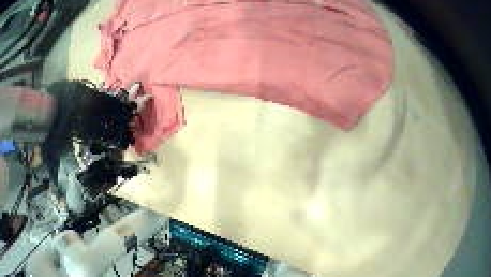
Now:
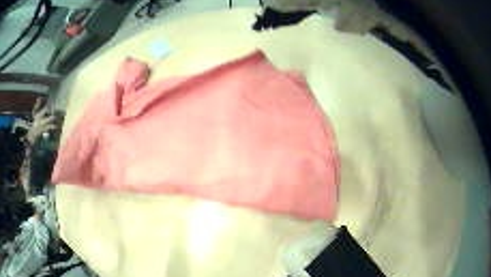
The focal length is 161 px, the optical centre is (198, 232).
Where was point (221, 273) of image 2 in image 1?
[291, 145]
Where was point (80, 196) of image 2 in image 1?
hidden
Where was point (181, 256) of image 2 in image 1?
[240, 137]
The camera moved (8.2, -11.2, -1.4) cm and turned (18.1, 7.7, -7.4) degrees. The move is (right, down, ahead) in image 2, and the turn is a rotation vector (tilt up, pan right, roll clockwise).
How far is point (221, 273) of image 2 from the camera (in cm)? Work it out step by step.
In image 1: (291, 145)
Lens distortion: too large to triangulate
Estimated depth ≈ 26.7 cm
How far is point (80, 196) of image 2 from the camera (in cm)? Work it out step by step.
In image 1: hidden, so can't triangulate
Estimated depth ≈ 45.0 cm
